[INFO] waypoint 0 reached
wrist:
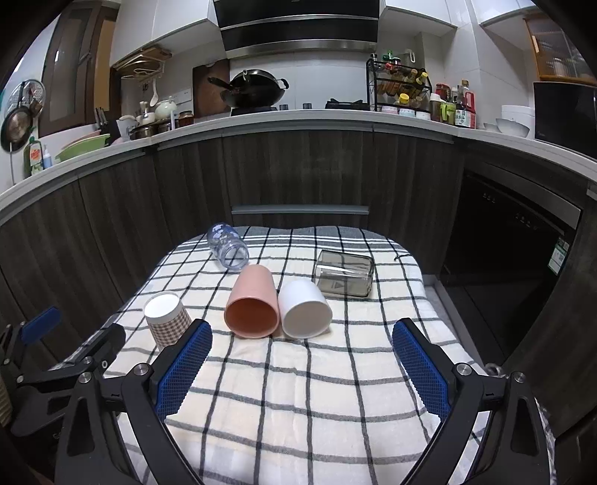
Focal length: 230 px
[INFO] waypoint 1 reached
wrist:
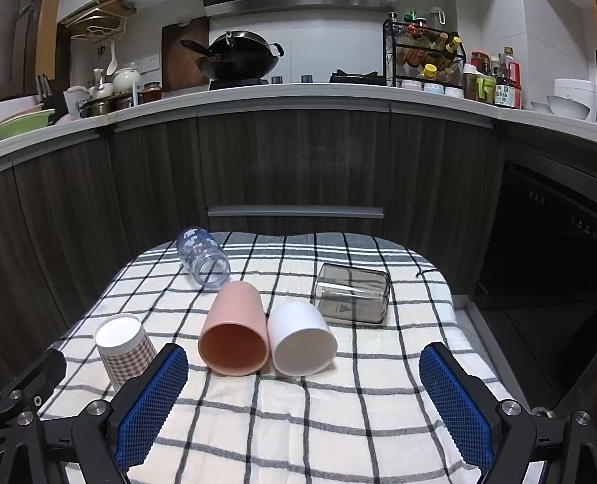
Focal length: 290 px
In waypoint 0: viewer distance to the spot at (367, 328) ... 12.2 inches
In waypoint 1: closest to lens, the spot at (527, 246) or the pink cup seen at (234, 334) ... The pink cup seen at (234, 334)
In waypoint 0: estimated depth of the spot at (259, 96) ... 33.9 inches
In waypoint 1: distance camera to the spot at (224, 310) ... 11.4 inches
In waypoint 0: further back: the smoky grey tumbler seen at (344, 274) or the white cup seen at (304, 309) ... The smoky grey tumbler
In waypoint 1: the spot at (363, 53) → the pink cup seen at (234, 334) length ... 53.2 inches
